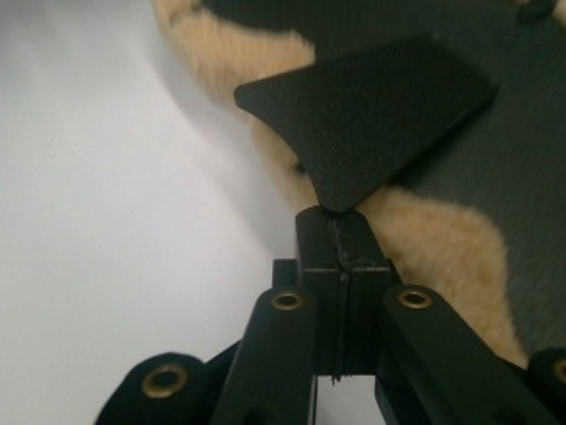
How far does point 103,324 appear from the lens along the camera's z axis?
13.6cm

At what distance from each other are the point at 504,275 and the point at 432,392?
1.61 inches

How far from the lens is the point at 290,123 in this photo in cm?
9.1

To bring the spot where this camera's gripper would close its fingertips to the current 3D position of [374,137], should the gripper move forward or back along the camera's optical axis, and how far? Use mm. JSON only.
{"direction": "back", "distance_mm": 22}

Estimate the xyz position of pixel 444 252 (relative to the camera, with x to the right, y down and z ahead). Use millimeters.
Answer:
(35, 9, 83)

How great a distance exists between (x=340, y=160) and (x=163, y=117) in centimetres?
11.0

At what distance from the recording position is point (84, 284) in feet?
0.47

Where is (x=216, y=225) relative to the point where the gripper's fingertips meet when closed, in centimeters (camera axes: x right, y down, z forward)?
(-3.7, -0.2, 3.3)

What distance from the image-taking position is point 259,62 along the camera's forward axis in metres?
0.13

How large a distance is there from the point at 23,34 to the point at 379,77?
207 millimetres

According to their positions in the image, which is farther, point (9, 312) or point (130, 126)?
point (130, 126)

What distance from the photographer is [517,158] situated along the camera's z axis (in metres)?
0.09

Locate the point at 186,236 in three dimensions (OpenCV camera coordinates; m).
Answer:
(-0.036, 0.009, 0.145)

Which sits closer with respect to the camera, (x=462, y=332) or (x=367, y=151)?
(x=462, y=332)

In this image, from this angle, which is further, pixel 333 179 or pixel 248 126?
pixel 248 126

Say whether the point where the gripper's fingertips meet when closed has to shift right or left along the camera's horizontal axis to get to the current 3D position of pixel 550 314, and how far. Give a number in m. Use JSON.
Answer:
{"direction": "right", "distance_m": 0.043}

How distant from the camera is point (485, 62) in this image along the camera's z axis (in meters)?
0.12

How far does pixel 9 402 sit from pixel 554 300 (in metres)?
0.16

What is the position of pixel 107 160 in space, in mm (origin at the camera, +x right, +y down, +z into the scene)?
(-75, -22, 166)

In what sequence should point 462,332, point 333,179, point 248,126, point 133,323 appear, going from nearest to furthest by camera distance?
point 462,332, point 333,179, point 133,323, point 248,126

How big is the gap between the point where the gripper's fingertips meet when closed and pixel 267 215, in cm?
3.6

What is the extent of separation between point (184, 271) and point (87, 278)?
38 millimetres

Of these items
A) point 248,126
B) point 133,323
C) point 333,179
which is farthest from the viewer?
point 248,126

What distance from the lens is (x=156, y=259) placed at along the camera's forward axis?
14.3 centimetres

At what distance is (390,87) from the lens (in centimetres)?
9.6

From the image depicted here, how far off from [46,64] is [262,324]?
199 millimetres

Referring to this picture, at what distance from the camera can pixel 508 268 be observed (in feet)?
0.27
